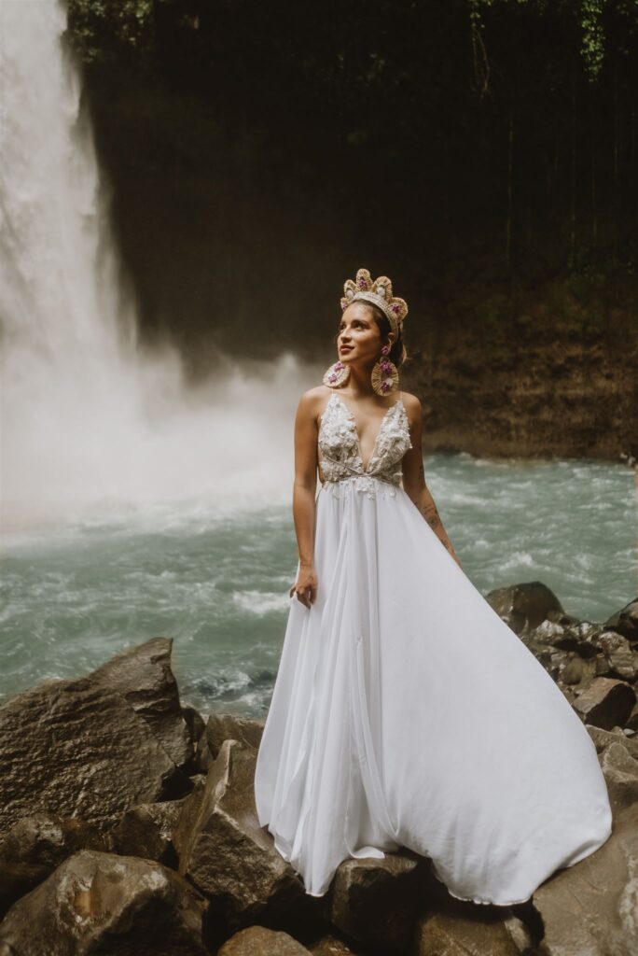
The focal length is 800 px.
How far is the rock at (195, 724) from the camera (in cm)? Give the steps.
Endpoints: (183, 704), (198, 744)
Real span ≈ 26.8 cm
Span in pixels = √((198 − 183)² + (744 − 704)²) = 43 px
Distance from the camera = focal length × real span / span in pixels = 800 × 26.8 / 43 = 498.6 cm
